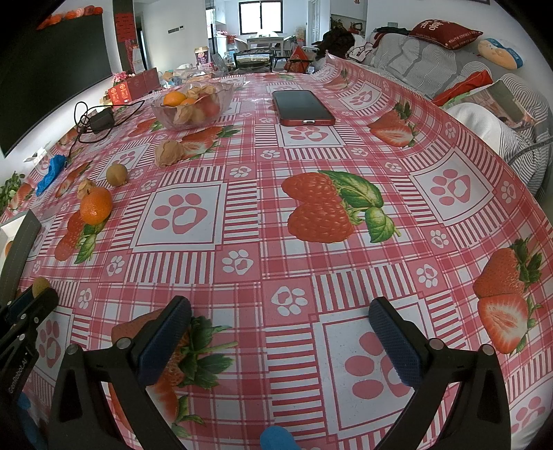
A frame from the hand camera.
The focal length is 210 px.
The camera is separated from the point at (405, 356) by 6.3 centimetres.
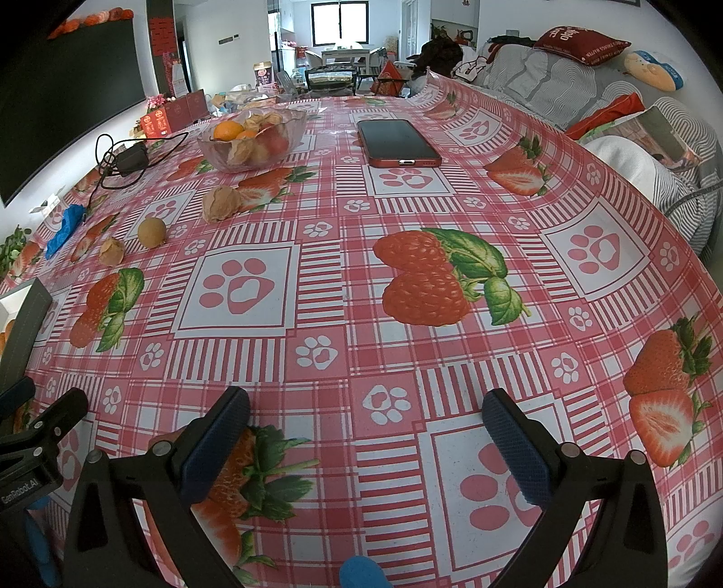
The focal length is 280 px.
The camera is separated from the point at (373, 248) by 17.0 centimetres.
